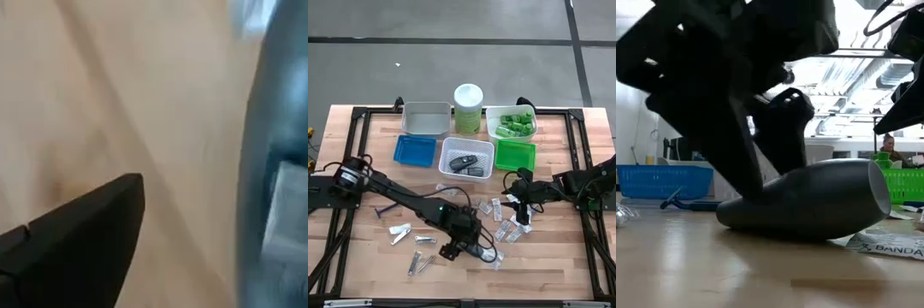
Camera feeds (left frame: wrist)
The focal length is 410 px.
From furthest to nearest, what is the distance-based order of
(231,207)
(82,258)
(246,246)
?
(231,207)
(246,246)
(82,258)

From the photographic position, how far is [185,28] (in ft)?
0.446

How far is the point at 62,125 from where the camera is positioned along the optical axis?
0.474ft

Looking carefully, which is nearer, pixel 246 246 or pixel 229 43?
pixel 246 246

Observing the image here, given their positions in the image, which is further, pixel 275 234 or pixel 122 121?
pixel 122 121

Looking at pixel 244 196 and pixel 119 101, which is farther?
pixel 119 101

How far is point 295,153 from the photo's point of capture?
9.4 cm

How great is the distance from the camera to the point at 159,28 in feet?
0.452

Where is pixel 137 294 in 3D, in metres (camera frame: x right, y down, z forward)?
(-0.004, 0.045, 0.138)

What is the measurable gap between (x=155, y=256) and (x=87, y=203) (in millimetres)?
52

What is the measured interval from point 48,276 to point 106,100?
0.259 feet

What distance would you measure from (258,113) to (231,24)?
4.3 centimetres

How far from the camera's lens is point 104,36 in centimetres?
14.2

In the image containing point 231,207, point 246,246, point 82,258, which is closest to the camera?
point 82,258

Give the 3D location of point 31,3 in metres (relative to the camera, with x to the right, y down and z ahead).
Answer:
(-0.041, -0.051, 0.148)

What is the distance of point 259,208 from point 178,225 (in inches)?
1.51

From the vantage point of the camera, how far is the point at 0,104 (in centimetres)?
14.9

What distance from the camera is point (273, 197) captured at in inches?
3.88

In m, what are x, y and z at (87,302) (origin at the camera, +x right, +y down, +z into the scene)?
(-0.012, 0.028, 0.085)

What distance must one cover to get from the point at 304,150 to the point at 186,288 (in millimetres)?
65

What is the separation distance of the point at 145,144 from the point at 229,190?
0.102 ft

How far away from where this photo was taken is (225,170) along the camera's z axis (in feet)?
0.433

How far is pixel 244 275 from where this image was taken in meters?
0.113
